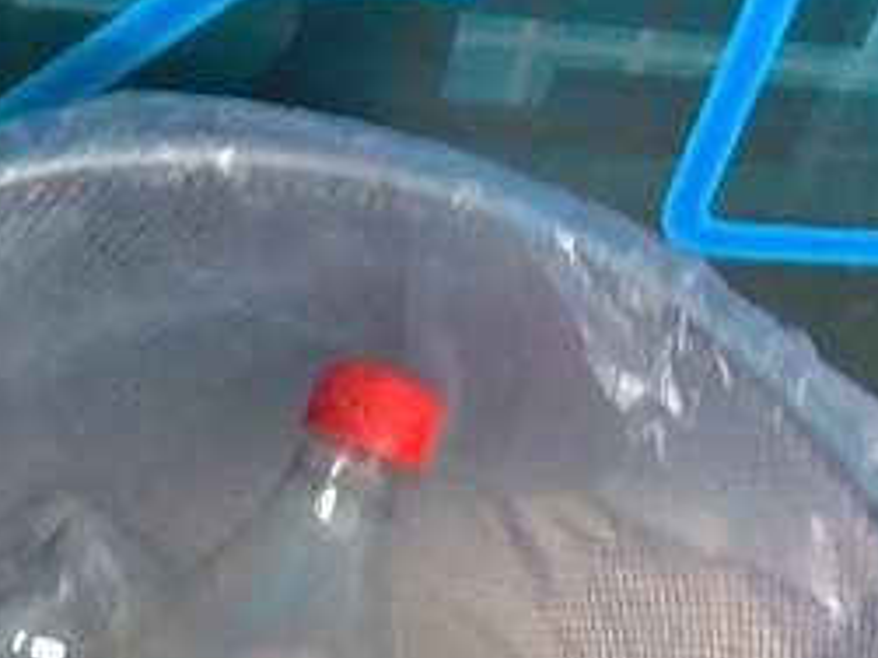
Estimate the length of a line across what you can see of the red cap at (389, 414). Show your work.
Actual span ≈ 2.9 cm
Edges: (317, 386), (437, 434)
Apparent span = √((437 - 317)² + (434 - 386)²) = 129 px
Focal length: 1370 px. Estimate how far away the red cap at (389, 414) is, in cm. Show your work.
Depth = focal length × actual span / apparent span = 1370 × 2.9 / 129 = 30.8 cm
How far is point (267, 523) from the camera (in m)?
0.306
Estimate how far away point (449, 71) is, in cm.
42.7
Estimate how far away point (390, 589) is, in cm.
30.7
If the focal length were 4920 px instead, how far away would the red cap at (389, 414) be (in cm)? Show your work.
Depth = focal length × actual span / apparent span = 4920 × 2.9 / 129 = 110.6 cm
